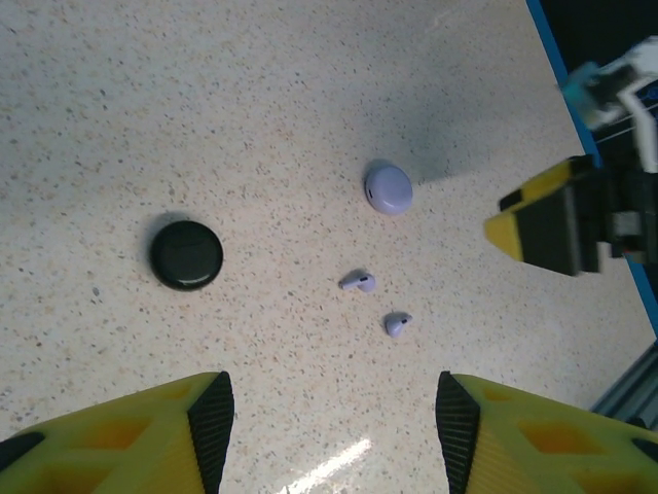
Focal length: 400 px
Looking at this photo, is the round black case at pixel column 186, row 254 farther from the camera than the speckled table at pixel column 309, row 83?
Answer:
no
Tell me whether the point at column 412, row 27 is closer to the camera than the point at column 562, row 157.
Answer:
yes
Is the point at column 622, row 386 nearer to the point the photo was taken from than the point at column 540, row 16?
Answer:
yes
